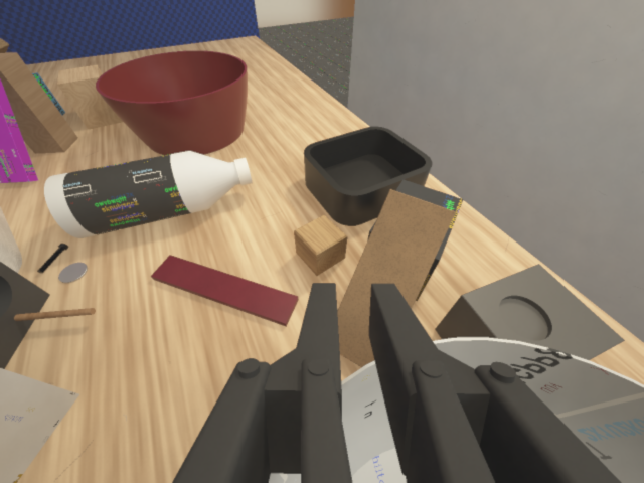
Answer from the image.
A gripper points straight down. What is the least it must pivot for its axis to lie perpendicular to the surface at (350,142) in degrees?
90°

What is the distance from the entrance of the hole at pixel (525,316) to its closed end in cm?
0.4 cm

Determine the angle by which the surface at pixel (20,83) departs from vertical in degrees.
0°

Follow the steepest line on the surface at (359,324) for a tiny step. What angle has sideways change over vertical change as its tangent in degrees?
49°

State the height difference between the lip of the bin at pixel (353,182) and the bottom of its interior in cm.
3.8 cm

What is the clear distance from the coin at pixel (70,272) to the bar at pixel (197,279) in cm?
6.9 cm

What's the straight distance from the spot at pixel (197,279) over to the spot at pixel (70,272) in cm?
12.8 cm

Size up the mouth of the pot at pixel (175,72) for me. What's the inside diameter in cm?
19.0 cm

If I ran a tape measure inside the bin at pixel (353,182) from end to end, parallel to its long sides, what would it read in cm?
11.3 cm

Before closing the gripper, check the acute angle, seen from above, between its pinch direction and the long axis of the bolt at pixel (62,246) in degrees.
85°

